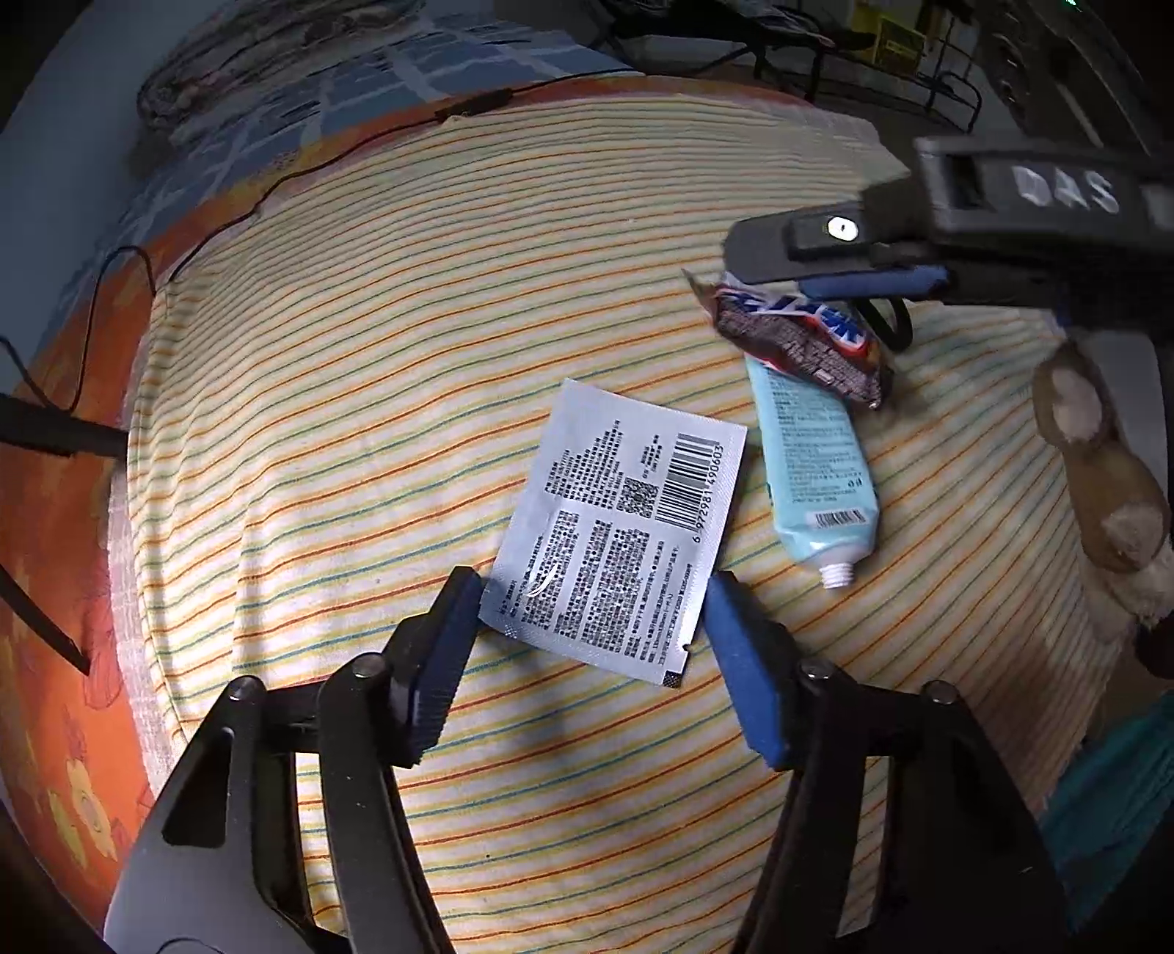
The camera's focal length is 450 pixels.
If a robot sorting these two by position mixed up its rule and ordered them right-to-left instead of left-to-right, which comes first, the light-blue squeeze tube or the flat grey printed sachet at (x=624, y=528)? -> The light-blue squeeze tube.
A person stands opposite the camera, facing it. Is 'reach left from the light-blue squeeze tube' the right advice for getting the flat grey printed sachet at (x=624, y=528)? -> No.
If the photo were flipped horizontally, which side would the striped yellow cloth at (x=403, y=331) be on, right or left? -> Right.
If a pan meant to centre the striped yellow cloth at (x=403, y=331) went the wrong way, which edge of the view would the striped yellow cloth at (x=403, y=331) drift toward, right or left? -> Left.
